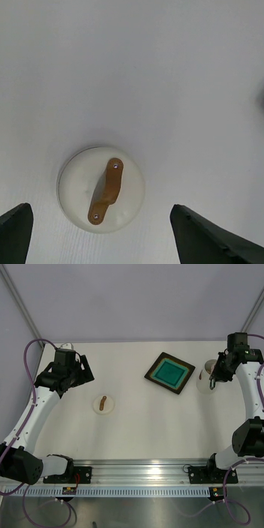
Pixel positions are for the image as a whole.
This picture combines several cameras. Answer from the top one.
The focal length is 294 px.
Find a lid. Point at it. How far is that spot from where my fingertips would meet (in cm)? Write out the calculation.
Where the fingertips would meet: at (103, 212), depth ≈ 14.9 cm
Lid: at (127, 188), depth ≈ 36.2 cm
Forward = object depth - fingertip depth = 36.2 - 14.9 = 21.3 cm
Right of the fingertips ≈ 2.7 cm
Down from the fingertips ≈ -0.2 cm
Distance = √(forward² + right² + down²) = √(21.3² + 2.7² + (-0.2)²) = 21.5 cm
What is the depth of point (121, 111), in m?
0.37
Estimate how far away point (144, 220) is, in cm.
38.8
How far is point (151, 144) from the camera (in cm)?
38.2
